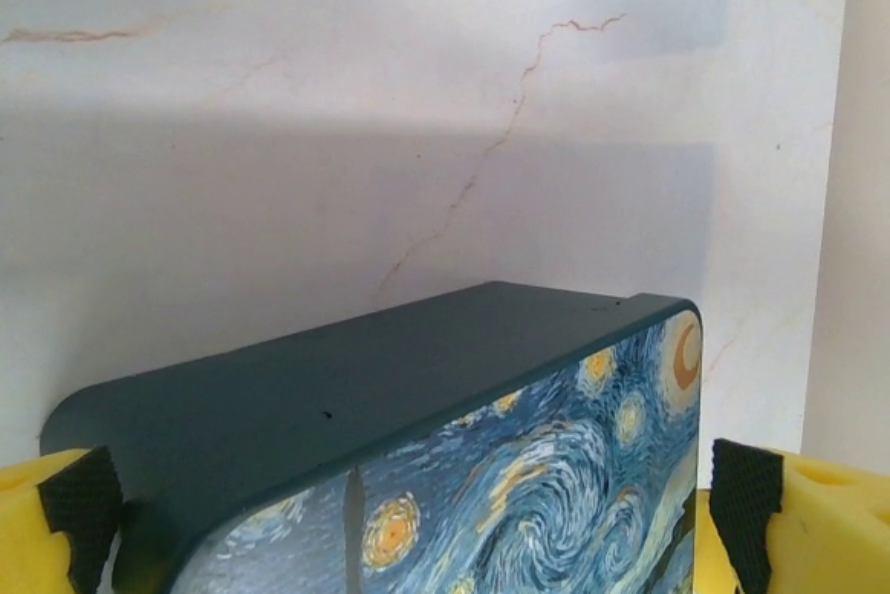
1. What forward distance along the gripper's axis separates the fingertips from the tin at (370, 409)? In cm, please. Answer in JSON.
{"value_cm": 1.8}
